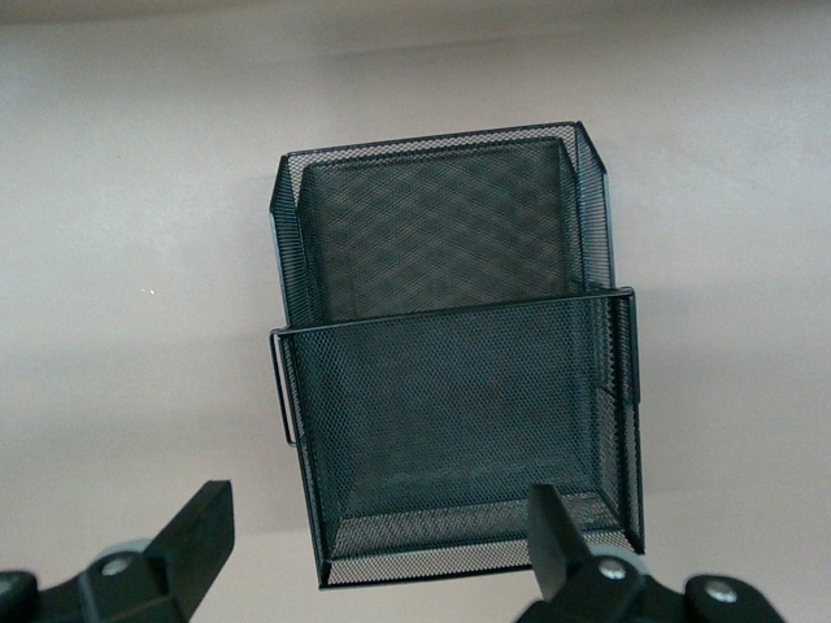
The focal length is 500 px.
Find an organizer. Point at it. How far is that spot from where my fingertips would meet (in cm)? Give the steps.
Where the fingertips would meet: pixel (385, 496), depth ≈ 16.4 cm
Organizer: pixel (457, 347), depth ≈ 48.4 cm
Ahead = object depth − fingertip depth = 48.4 − 16.4 = 32.0 cm
Right of the fingertips ≈ 4.8 cm
Down from the fingertips ≈ -2.7 cm
Straight-line distance = √(ahead² + right² + down²) = √(32.0² + 4.8² + (-2.7)²) = 32.5 cm
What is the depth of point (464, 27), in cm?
46.2
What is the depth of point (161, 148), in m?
0.48
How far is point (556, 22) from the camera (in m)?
0.46
